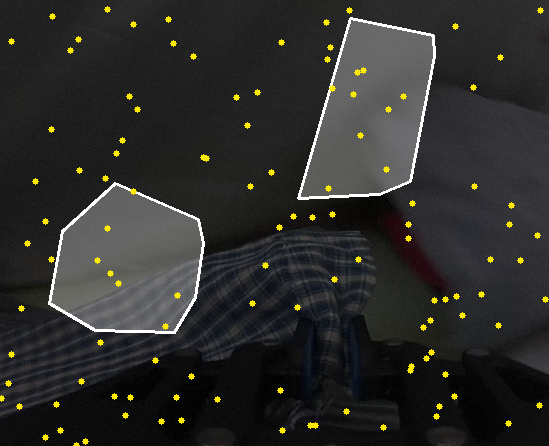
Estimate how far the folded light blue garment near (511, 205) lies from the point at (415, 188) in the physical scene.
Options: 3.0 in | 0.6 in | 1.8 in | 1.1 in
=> 3.0 in
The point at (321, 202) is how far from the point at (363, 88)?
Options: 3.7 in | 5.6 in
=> 5.6 in
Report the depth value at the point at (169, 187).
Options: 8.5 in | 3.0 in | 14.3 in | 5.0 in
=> 14.3 in
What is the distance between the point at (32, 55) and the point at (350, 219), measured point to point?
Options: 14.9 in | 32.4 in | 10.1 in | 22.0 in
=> 14.9 in
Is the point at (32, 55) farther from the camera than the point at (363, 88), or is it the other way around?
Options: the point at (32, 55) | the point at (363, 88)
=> the point at (363, 88)
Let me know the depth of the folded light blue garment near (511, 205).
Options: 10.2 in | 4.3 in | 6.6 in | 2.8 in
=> 10.2 in
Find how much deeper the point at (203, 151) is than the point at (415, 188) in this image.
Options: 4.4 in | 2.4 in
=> 2.4 in
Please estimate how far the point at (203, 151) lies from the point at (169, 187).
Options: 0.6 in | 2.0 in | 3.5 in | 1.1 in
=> 2.0 in
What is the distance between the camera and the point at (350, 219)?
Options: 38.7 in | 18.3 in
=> 18.3 in
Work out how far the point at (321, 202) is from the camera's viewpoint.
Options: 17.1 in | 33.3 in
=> 17.1 in
